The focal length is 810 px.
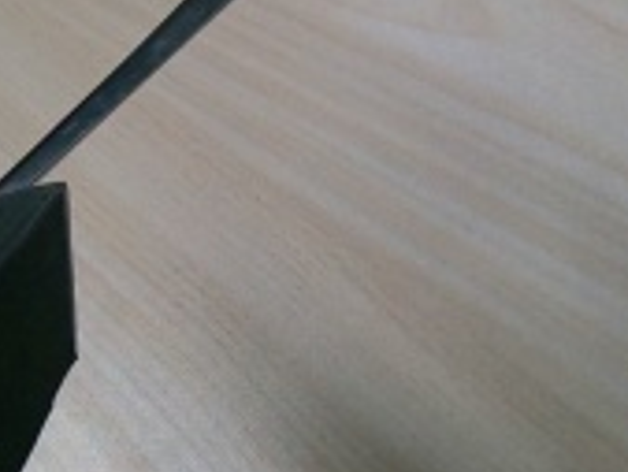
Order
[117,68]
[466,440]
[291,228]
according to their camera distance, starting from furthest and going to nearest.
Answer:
1. [117,68]
2. [291,228]
3. [466,440]

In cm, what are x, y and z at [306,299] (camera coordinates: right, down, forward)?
(-0.2, 1.1, 14.9)

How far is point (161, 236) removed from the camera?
0.162 m

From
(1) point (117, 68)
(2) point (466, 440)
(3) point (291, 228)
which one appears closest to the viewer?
(2) point (466, 440)

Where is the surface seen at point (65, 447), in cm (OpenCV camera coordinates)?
(-4.6, 3.9, 14.9)

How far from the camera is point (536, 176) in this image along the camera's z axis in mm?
148

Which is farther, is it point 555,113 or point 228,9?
point 228,9

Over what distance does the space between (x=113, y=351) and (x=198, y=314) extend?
1.8 cm

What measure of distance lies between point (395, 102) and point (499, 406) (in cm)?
6.2

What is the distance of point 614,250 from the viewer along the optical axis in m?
0.140

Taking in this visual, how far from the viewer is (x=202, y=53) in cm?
17.8

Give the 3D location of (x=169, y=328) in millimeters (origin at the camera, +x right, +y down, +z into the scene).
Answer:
(-27, 17, 153)

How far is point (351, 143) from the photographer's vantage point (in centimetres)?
16.0

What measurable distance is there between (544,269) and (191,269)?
6.5 cm

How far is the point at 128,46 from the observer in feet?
0.601

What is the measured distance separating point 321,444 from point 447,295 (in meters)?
0.033

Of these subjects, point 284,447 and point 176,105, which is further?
point 176,105

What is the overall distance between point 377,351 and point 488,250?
2.7 centimetres

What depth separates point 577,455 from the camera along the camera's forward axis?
0.129m

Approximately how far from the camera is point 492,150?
5.99 inches

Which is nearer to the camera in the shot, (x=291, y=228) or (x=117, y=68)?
(x=291, y=228)

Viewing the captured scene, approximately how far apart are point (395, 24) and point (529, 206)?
50 mm

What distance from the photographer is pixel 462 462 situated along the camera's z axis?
0.133 metres
